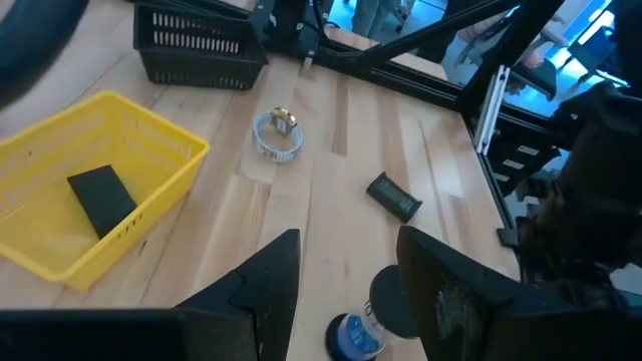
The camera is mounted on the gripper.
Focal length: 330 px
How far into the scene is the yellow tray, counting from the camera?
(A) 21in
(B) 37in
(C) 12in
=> C
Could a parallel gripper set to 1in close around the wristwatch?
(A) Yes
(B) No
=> B
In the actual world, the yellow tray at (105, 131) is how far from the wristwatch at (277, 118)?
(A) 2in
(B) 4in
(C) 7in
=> C
